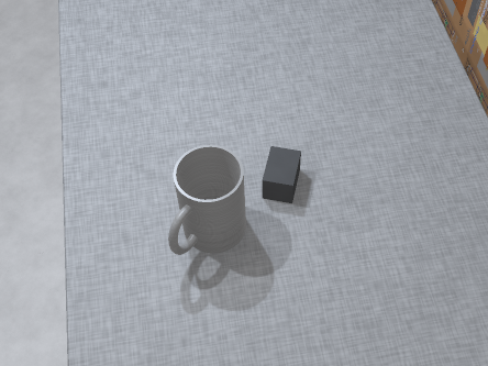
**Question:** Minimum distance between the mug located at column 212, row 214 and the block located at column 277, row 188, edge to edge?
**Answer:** 30 mm

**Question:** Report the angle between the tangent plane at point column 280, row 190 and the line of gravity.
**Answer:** 0 degrees

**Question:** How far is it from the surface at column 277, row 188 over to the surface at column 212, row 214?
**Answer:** 114 mm

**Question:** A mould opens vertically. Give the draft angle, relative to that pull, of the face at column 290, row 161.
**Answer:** 90 degrees

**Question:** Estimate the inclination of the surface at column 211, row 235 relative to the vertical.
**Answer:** 0 degrees

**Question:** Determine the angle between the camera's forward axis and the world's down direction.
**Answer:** 34 degrees

